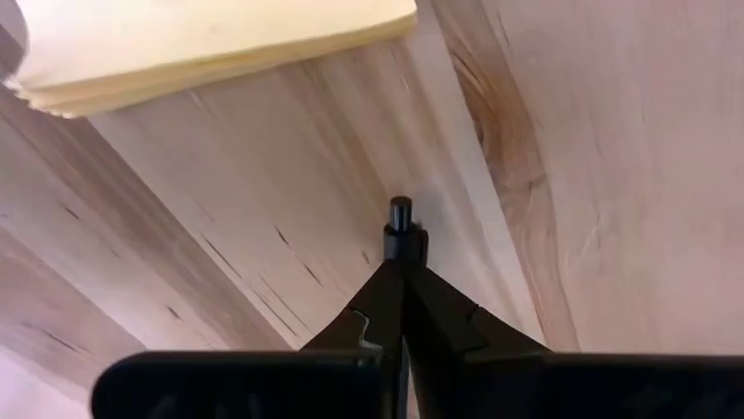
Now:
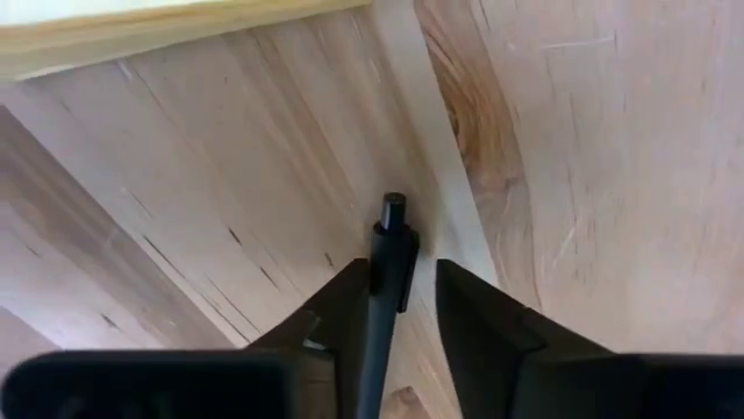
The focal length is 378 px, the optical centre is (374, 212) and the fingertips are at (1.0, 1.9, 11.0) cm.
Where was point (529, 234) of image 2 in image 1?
[552, 233]
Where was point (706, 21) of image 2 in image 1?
[721, 23]
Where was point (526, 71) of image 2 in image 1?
[545, 83]
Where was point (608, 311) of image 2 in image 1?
[634, 307]
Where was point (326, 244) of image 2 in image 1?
[362, 244]
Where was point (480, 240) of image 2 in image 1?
[506, 238]
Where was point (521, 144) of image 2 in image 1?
[542, 149]
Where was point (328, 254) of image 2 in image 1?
[365, 253]
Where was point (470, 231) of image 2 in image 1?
[496, 230]
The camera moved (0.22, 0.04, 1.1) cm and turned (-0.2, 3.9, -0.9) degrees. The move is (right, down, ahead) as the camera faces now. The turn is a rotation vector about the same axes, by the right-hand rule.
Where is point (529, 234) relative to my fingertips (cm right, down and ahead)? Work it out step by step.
Same point in image 1: (552, 233)
Lens distortion: small
With the camera's turn undone = (552, 233) rotated by (0.2, -3.9, 0.9) degrees = (521, 234)
Disparity in x = 521 − 529 = -8 px, too small to triangulate
Depth by eye ≈ 11.6 cm
Right of the camera = (x − centre x) × depth ÷ focal length = (529 − 374) × 11.6 ÷ 378 = 4.8 cm
Down from the camera = (y − centre y) × depth ÷ focal length = (234 − 212) × 11.6 ÷ 378 = 0.7 cm
Offset = (right, down, depth) − fingertips = (4.8, 0.7, 11.6) − (1.0, 1.9, 11.0) = (3.8, -1.2, 0.6) cm
Would the fingertips close on that exact spot? maybe
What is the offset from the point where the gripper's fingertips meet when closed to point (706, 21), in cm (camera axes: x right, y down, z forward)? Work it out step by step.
Same point in image 1: (721, 23)
Lens distortion: small
With the camera's turn undone = (721, 23) rotated by (0.2, -3.9, 0.9) degrees = (680, 37)
Disparity in x = 680 − 706 = -26 px
Pixels from centre = 680 − 374 = 306 px
Depth = (focal length × move right − pixels from centre × move ahead) ÷ disparity = (378 × 0.22 − 306 × 1.1) ÷ (-26) = (83.16 − 336.6) ÷ (-26) = -253.44 ÷ (-26) = 9.7 cm
Right of the camera = (x − centre x) × depth ÷ focal length = (706 − 374) × 9.7 ÷ 378 = 8.5 cm
Down from the camera = (y − centre y) × depth ÷ focal length = (21 − 212) × 9.7 ÷ 378 = -4.9 cm
Offset = (right, down, depth) − fingertips = (8.5, -4.9, 9.7) − (1.0, 1.9, 11.0) = (7.5, -6.8, -1.3) cm
Would the fingertips close on that exact spot? no
